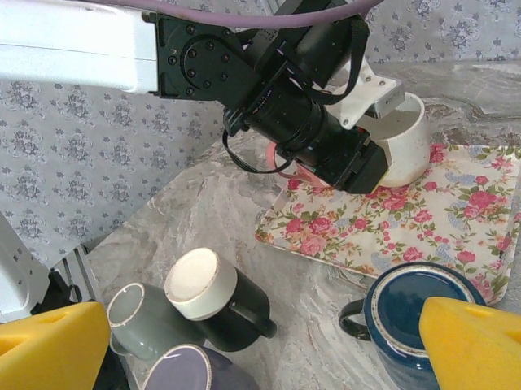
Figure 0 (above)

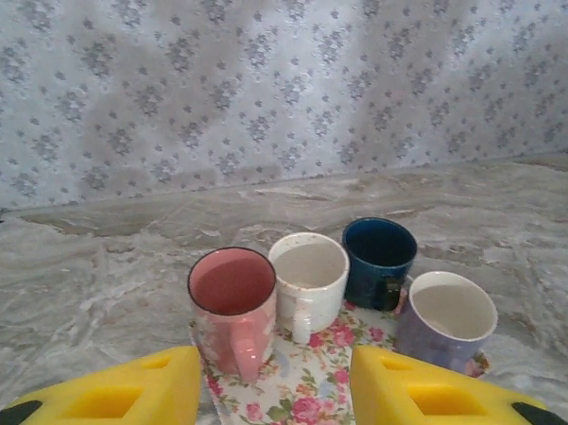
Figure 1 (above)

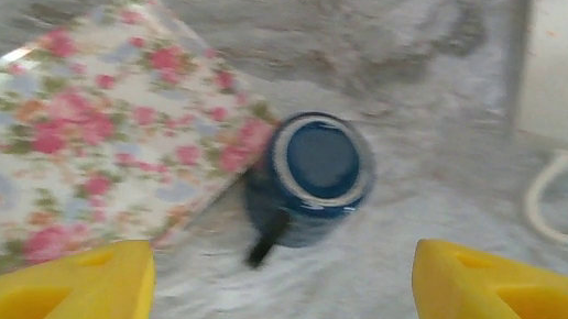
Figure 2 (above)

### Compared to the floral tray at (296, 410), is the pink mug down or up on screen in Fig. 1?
up

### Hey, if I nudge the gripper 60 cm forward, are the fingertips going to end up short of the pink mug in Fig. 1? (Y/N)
N

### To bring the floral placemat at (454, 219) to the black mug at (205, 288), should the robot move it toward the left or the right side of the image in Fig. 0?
left

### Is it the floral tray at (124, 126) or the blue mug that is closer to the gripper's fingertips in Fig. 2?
the blue mug

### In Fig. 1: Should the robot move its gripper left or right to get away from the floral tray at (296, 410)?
left

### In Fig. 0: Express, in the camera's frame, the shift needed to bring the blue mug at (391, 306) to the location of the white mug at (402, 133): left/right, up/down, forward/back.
5.9 cm right, 15.3 cm up, 11.6 cm forward

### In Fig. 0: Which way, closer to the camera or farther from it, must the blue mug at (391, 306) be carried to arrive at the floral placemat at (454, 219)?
farther

